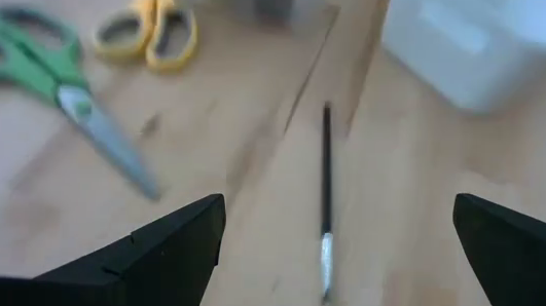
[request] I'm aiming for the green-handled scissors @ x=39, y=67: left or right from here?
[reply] left
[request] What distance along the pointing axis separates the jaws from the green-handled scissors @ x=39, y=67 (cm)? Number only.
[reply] 13.2
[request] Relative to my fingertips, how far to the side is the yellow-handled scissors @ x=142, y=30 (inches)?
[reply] left: 5.6
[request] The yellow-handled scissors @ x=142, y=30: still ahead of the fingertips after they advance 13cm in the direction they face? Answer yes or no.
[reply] yes
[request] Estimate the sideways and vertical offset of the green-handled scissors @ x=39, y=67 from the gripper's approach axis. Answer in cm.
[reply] left: 19.5, up: 3.1
